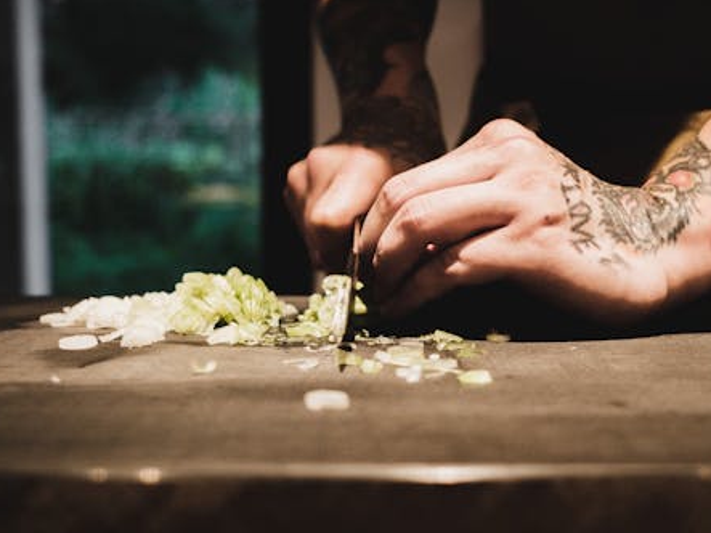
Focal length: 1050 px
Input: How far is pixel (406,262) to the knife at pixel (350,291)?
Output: approx. 1.4in
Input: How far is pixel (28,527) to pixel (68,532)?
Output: approx. 0.5in
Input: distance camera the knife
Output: approx. 21.8in
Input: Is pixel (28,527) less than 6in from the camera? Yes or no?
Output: no
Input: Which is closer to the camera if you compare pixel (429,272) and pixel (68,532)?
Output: pixel (68,532)
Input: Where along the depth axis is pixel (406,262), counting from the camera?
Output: approx. 22.1in
